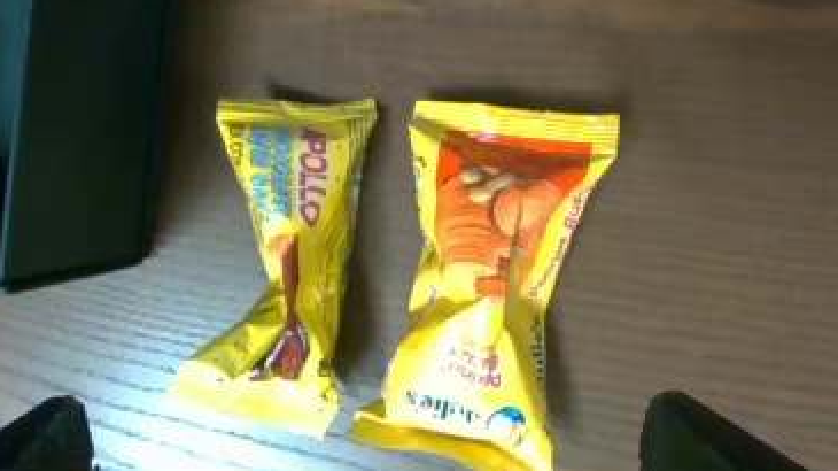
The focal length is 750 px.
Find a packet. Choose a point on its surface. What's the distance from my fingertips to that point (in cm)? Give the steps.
Where the fingertips would meet: at (354, 453), depth ~ 9.5 cm
Packet: at (508, 161), depth ~ 23.0 cm
Ahead = object depth - fingertip depth = 23.0 - 9.5 = 13.5 cm
Right of the fingertips ~ 4.7 cm
Down from the fingertips ~ -4.0 cm
Distance = sqrt(ahead**2 + right**2 + down**2) = sqrt(13.5**2 + 4.7**2 + (-4.0)**2) = 14.8 cm
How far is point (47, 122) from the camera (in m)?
0.21
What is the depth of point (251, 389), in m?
0.23
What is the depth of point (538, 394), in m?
0.23
